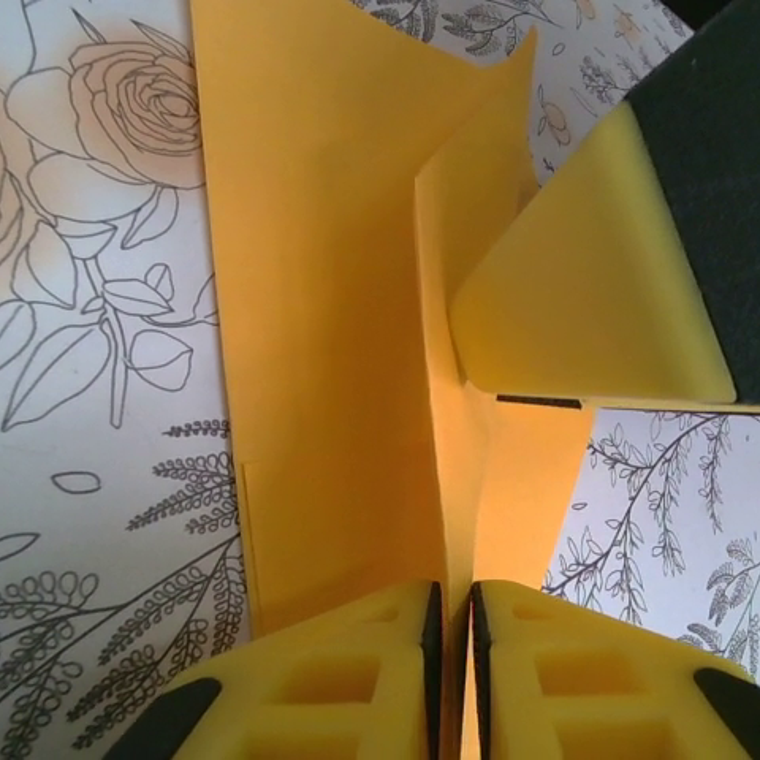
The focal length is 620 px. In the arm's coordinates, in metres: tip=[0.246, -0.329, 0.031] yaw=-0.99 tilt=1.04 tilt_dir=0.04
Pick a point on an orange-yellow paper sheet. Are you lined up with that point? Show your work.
Orange-yellow paper sheet: at (368, 154)
Spot straight below the gripper: (457, 606)
Offset right in the picture ~ -0.012 m
Offset up in the picture ~ 0.087 m
Picture right, in the arm's axes = (cos(yaw), sin(yaw)) = (cos(-0.99), sin(-0.99)) = (0.549, -0.836)
Picture up, in the arm's axes = (-sin(yaw), cos(yaw)) = (0.836, 0.549)
Move = offset right * picture right + offset up * picture up = -0.012 * (0.549, -0.836) + 0.087 * (0.836, 0.549) = (0.066, 0.058) m
New position = tip + move = (0.246, -0.329) + (0.066, 0.058) = (0.312, -0.271) m
Distance to move = sqrt(0.066**2 + 0.058**2) = 0.088 m
Lined up (within 0.02 m)? 0.088 >= 0.02, so no
